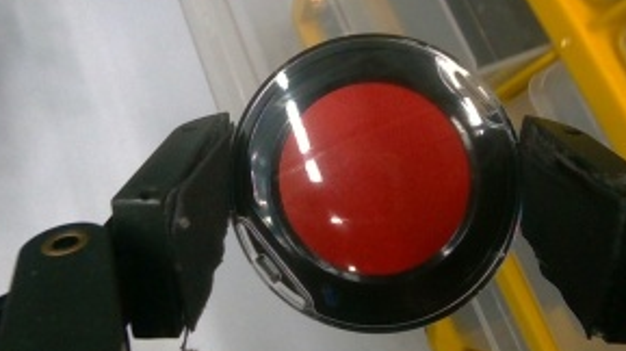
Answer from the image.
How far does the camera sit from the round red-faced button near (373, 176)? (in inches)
3.3in from the camera.

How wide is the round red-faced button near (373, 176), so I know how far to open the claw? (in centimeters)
Around 3.4cm across.

